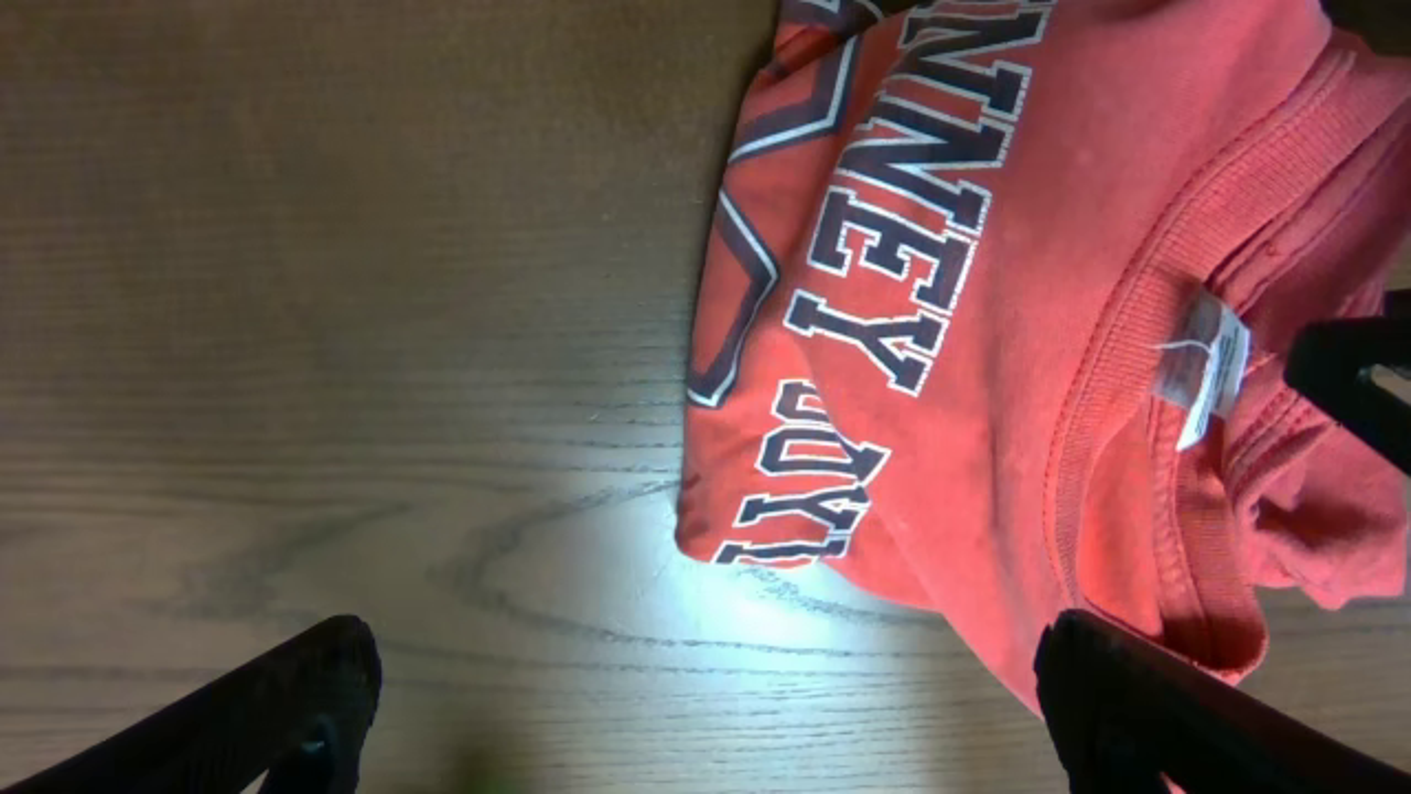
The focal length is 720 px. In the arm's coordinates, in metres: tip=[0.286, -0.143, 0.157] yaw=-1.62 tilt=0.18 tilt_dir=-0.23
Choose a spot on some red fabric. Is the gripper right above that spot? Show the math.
Red fabric: at (1085, 157)
Going straight down, the gripper lands at: (693, 373)
Error right in the picture ≈ 0.095 m
Error up in the picture ≈ 0.068 m
Picture right, in the arm's axes = (cos(yaw), sin(yaw)) = (cos(-1.62), sin(-1.62)) = (-0.049, -0.999)
Picture up, in the arm's axes = (-sin(yaw), cos(yaw)) = (0.999, -0.049)
Move = error right × picture right + error up × picture up = 0.095 × (-0.049, -0.999) + 0.068 × (0.999, -0.049) = (0.063, -0.098) m
Target = tip + move = (0.286, -0.143) + (0.063, -0.098) = (0.349, -0.241) m
Length of the move = √(0.063² + (-0.098)²) = 0.117 m
Lined up (within 0.02 m)? 0.117 ≥ 0.02, so no
